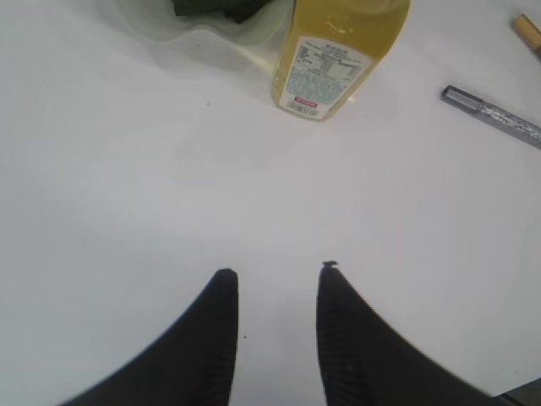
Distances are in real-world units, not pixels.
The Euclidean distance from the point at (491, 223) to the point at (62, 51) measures 37.7 cm.
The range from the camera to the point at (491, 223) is 35.6 cm.
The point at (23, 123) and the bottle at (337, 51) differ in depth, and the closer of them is the bottle at (337, 51).
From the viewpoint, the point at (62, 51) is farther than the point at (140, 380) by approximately 26.0 cm.
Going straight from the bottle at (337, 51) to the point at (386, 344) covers 18.4 cm.
